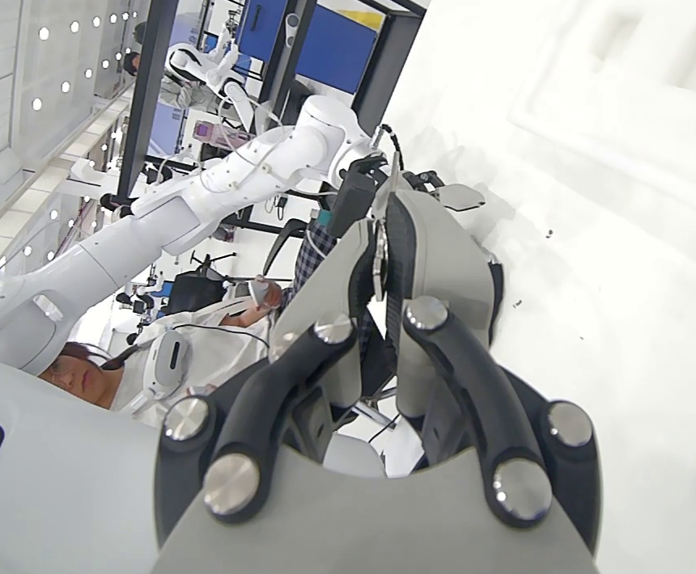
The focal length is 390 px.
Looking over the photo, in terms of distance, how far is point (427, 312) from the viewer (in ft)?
0.268

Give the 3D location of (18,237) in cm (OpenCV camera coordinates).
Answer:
(-355.4, -53.2, 436.0)

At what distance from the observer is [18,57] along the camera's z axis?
12.413 ft

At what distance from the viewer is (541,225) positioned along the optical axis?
0.385 meters

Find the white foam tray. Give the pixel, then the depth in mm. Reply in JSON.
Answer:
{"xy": [558, 132], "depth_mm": 327}

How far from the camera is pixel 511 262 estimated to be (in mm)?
420

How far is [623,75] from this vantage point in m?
0.275

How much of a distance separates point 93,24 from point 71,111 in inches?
44.85

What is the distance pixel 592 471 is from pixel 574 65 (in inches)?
15.35

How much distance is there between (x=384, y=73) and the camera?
3.802ft

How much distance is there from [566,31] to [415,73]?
0.345 m

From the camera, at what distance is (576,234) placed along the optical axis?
34.8 cm

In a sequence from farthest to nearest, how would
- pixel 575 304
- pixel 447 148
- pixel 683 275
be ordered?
pixel 447 148, pixel 575 304, pixel 683 275

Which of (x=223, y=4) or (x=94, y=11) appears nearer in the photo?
(x=223, y=4)

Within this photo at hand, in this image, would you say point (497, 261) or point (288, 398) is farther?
point (497, 261)

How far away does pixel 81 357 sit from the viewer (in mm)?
1019

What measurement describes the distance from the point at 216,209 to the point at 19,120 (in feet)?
17.359

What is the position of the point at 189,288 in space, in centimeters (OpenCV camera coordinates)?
(-109.1, -0.5, 282.6)
